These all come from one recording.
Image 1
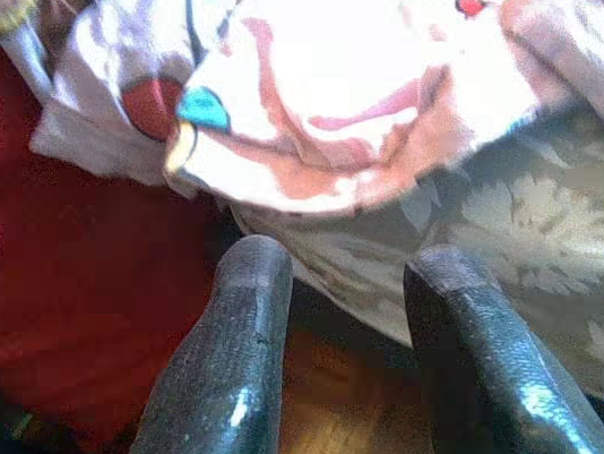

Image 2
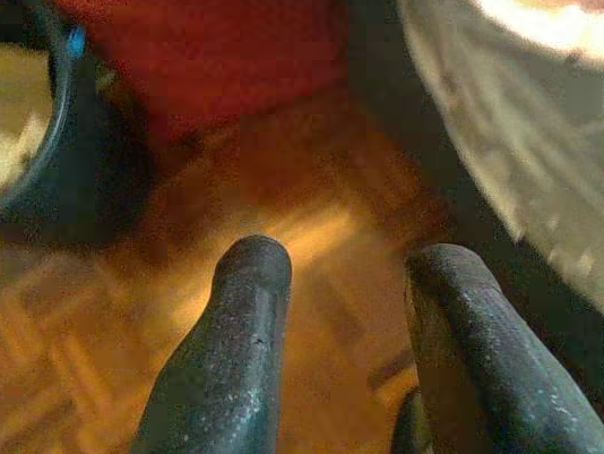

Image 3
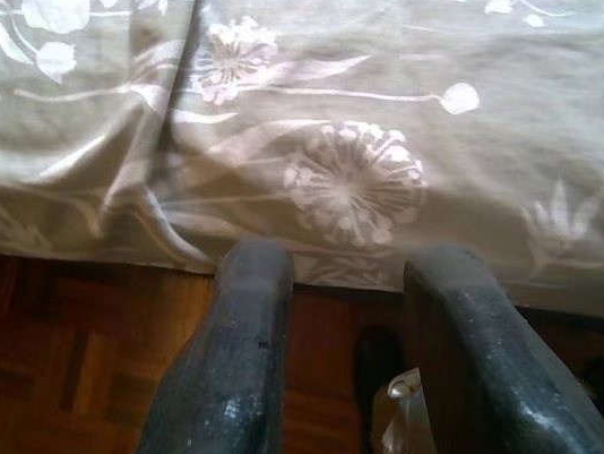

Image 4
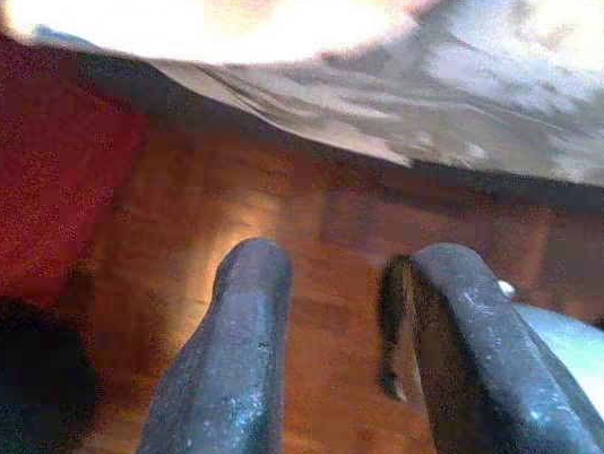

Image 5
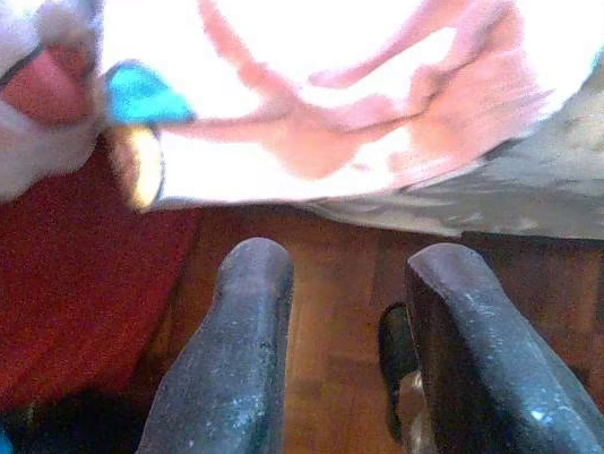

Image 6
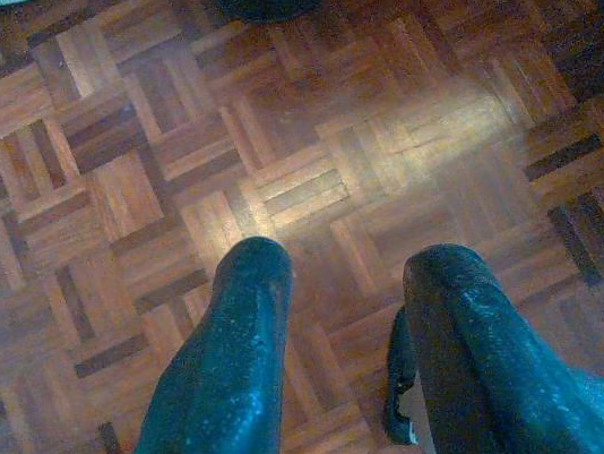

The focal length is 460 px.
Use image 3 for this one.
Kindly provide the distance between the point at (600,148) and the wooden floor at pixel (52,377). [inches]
~33.7 in
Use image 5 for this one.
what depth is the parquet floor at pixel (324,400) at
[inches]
~26.4 in
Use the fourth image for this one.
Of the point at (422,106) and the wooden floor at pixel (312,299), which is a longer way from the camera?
the wooden floor at pixel (312,299)
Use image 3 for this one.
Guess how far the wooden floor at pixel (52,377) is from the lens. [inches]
~30.9 in
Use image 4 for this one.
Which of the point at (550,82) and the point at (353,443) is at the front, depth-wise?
the point at (550,82)
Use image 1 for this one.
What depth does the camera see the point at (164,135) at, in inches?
~16.2 in
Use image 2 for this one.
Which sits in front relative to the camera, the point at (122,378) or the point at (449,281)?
the point at (449,281)
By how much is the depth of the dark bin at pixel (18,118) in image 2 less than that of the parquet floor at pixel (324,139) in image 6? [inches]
4.4 in
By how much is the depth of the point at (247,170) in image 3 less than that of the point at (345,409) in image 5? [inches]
14.5 in
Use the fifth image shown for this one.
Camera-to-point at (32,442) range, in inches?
~18.1 in
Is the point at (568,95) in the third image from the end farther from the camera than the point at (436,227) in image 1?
no
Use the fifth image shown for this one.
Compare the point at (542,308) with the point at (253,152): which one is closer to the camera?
the point at (253,152)
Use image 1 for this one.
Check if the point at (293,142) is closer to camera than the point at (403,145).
no
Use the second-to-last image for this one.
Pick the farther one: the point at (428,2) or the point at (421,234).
the point at (421,234)
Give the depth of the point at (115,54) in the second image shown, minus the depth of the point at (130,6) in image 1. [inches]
5.9 in
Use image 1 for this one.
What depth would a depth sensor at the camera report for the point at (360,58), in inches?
~14.5 in
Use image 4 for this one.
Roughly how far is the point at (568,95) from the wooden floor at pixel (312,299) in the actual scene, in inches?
~16.9 in
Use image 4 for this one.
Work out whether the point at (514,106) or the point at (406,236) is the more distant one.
the point at (406,236)
